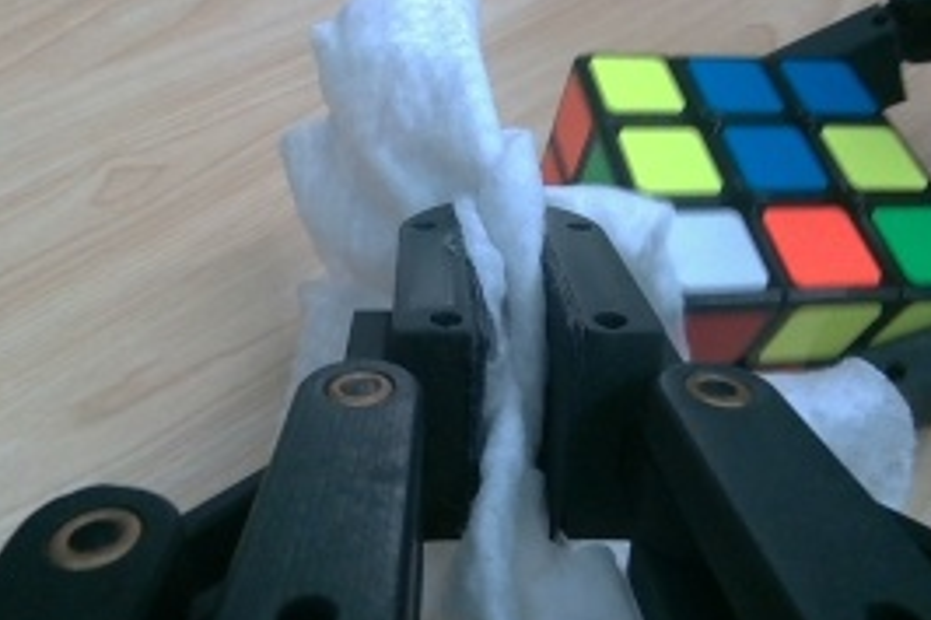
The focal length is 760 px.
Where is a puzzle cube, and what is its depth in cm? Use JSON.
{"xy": [834, 260], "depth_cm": 11.2}
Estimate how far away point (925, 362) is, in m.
0.12
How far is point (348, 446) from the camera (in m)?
0.06
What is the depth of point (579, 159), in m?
0.14
